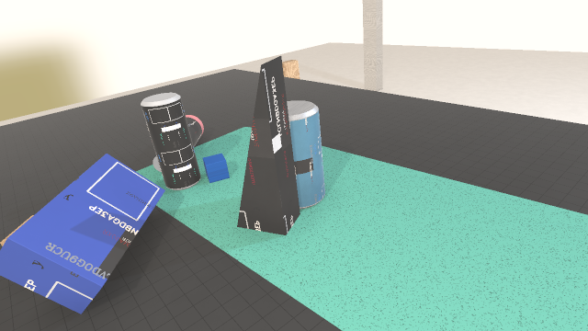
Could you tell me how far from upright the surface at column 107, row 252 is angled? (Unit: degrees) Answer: 44°
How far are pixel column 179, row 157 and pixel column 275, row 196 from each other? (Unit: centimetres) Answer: 19.0 centimeters
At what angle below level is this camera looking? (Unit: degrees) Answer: 26°
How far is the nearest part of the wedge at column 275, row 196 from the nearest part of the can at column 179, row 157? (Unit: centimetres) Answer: 12.0 centimeters
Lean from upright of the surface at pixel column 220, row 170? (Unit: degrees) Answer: 0°
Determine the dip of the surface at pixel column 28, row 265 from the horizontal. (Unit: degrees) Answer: 90°
